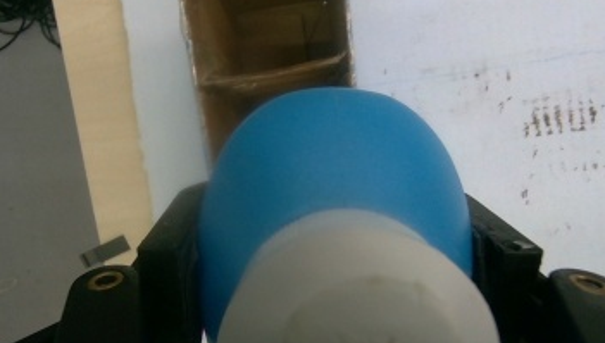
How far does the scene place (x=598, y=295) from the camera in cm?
6.7

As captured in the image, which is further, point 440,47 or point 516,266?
point 440,47

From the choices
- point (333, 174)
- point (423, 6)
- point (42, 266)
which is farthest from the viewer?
point (42, 266)

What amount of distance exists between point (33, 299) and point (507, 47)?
1.327 m

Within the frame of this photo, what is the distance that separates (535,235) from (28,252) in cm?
125.4

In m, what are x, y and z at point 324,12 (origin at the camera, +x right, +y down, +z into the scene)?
(0.022, -0.163, 0.389)

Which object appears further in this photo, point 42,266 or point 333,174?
point 42,266

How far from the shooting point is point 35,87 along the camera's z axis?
3.306 feet

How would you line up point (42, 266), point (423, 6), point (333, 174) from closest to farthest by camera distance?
point (333, 174) < point (423, 6) < point (42, 266)

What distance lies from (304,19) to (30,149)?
39.85 inches

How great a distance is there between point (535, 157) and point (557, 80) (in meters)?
0.081

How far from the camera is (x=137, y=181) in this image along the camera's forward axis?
0.424m

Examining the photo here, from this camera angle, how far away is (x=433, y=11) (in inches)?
15.41

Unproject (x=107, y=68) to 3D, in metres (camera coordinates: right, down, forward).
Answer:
(-0.221, -0.117, 0.411)

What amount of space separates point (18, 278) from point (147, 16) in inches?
42.25

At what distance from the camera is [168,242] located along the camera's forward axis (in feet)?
0.242

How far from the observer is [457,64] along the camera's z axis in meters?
0.397

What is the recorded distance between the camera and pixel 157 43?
0.402 metres

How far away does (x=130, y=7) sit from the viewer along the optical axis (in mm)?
400

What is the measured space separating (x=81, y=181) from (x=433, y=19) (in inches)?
39.74

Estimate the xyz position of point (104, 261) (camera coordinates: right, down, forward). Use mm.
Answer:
(-244, 110, 440)

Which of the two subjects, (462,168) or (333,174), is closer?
(333,174)

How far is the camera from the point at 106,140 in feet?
1.378
